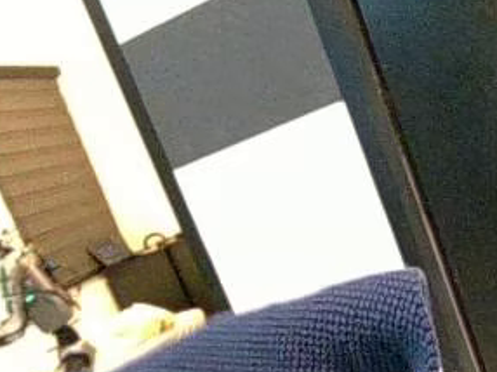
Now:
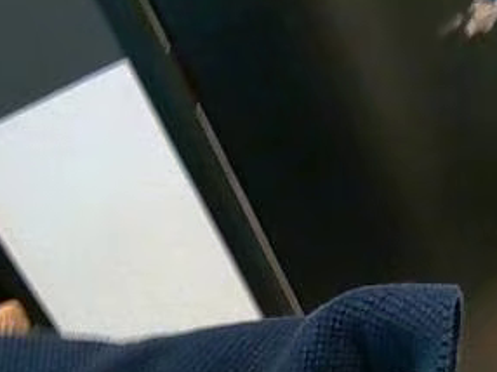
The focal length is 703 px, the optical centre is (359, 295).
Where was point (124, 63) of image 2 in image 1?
[340, 104]
